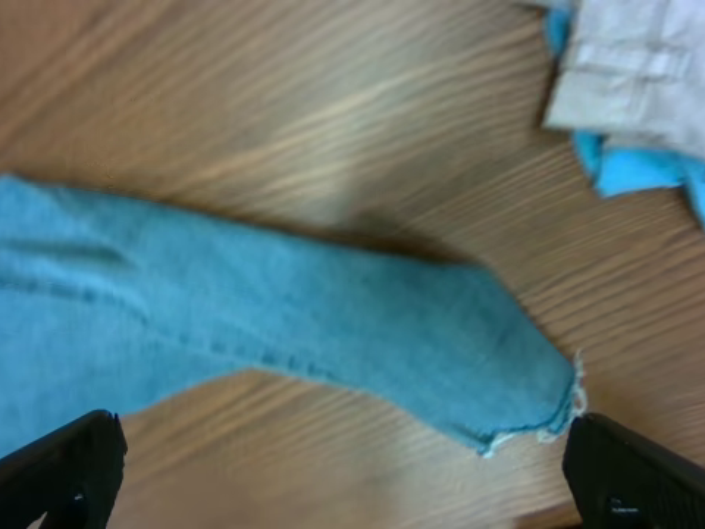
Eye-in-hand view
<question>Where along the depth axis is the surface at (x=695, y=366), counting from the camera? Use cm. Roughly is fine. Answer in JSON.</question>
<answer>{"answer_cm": 34}</answer>
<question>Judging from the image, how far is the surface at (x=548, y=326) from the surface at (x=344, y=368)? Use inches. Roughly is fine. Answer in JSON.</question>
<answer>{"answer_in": 6}</answer>
